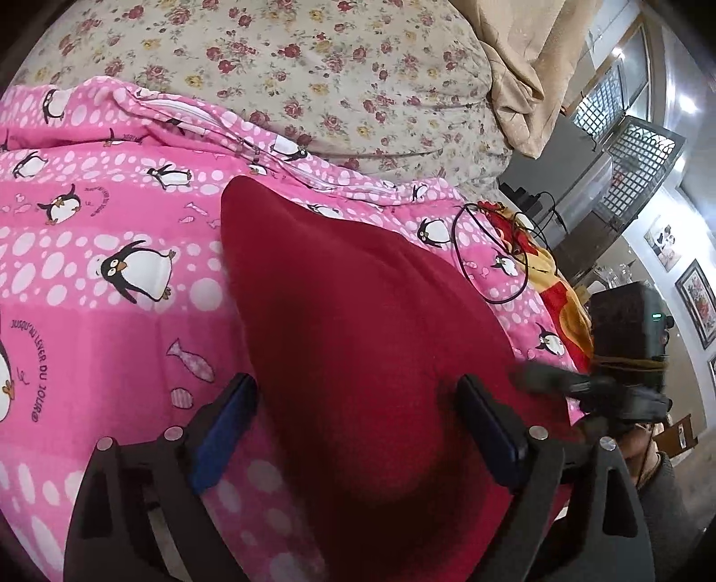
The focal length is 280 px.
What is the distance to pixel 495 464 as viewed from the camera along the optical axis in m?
0.074

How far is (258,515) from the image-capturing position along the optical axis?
78 millimetres

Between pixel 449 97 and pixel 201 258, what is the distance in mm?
577

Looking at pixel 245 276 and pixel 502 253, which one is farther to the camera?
pixel 502 253

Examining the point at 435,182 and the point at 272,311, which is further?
the point at 435,182

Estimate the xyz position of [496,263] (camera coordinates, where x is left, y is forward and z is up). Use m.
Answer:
(-0.209, 0.378, 0.056)

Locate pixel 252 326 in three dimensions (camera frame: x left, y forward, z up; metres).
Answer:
(0.050, 0.124, -0.012)

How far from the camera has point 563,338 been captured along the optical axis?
332 millimetres

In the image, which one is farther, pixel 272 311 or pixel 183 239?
pixel 183 239

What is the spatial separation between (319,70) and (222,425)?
1.422 ft

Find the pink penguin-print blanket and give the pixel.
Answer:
(112,340)

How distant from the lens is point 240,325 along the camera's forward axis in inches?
5.31

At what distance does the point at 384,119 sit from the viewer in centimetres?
38.8

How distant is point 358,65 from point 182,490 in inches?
20.16

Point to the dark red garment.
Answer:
[358, 323]

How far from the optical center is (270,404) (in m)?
0.108

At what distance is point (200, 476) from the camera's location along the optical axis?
5.8 cm

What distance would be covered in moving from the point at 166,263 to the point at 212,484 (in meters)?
0.125

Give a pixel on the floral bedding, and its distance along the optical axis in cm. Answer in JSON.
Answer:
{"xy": [313, 67], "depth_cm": 28.8}

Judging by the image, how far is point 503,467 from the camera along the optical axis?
6.8 cm
